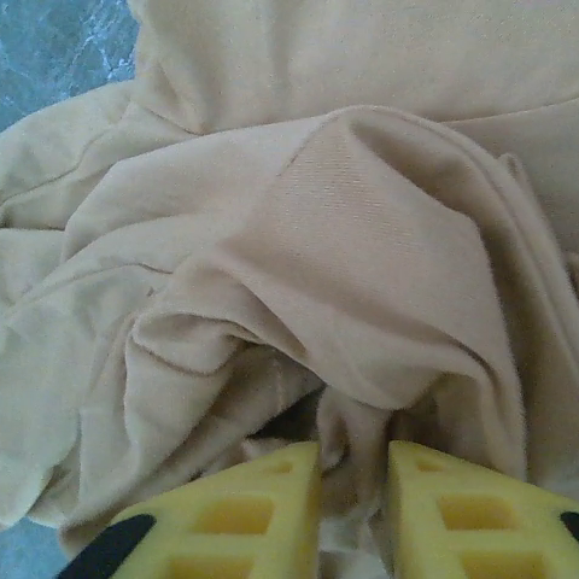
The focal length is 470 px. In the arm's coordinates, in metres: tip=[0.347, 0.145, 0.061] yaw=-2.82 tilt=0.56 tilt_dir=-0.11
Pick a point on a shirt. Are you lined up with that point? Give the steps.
Shirt: at (360, 243)
Where the gripper would land: (361, 457)
Gap right in the picture: about -0.001 m
Gap up in the picture: about 0.044 m
Picture right, in the arm's axes = (cos(yaw), sin(yaw)) = (cos(-2.82), sin(-2.82)) = (-0.949, -0.316)
Picture up, in the arm's axes = (-sin(yaw), cos(yaw)) = (0.316, -0.949)
Move = gap right * picture right + gap up * picture up = -0.001 * (-0.949, -0.316) + 0.044 * (0.316, -0.949) = (0.015, -0.041) m
Target = tip + move = (0.347, 0.145) + (0.015, -0.041) = (0.362, 0.104) m
Length of the move = sqrt(0.015^2 + (-0.041)^2) = 0.044 m
Lined up (within 0.02 m)? 0.044 >= 0.02, so no
